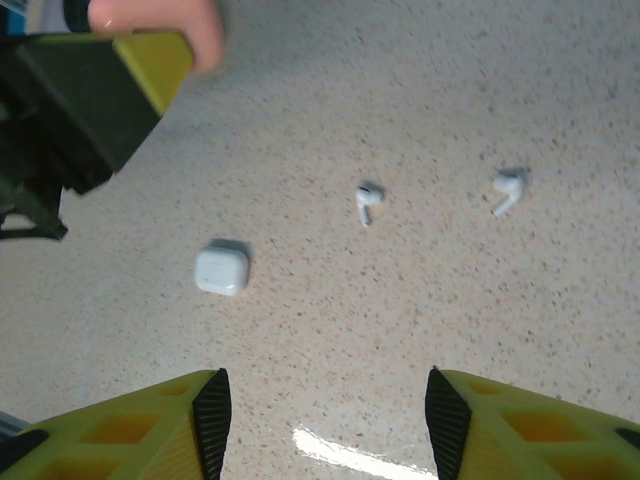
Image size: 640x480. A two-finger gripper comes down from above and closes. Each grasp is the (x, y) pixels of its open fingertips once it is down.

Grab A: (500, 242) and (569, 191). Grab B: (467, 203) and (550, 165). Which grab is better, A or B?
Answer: B

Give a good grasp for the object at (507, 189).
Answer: [[481, 207], [540, 170]]

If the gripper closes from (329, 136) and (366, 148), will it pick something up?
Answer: No

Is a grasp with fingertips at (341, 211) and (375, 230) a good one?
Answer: No

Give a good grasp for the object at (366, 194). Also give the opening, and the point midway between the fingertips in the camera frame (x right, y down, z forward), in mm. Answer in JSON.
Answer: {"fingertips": [[346, 186], [395, 215]], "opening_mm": 52, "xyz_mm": [41, -36, 327]}

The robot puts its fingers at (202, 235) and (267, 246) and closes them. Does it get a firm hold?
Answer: No

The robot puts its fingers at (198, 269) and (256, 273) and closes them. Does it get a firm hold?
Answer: Yes

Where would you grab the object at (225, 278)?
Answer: [[224, 307], [230, 235]]

